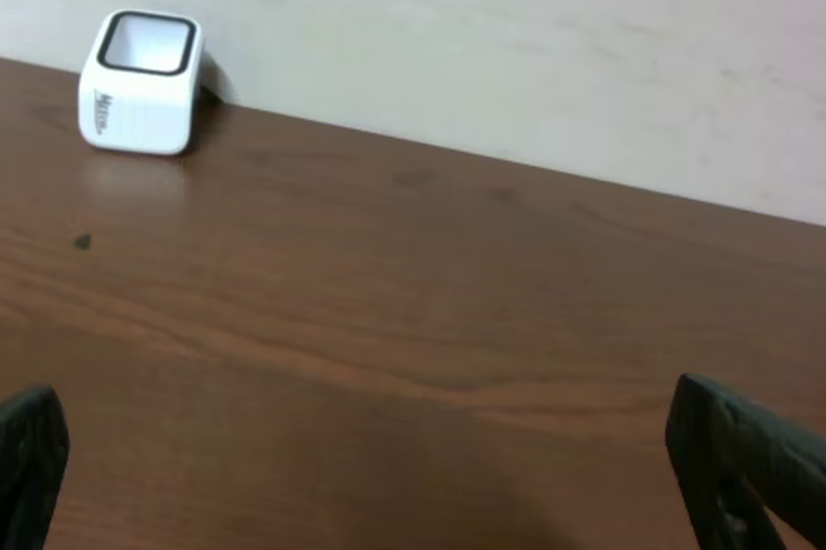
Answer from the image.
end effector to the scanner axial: 38.9 centimetres.
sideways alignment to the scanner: 16.8 centimetres left.
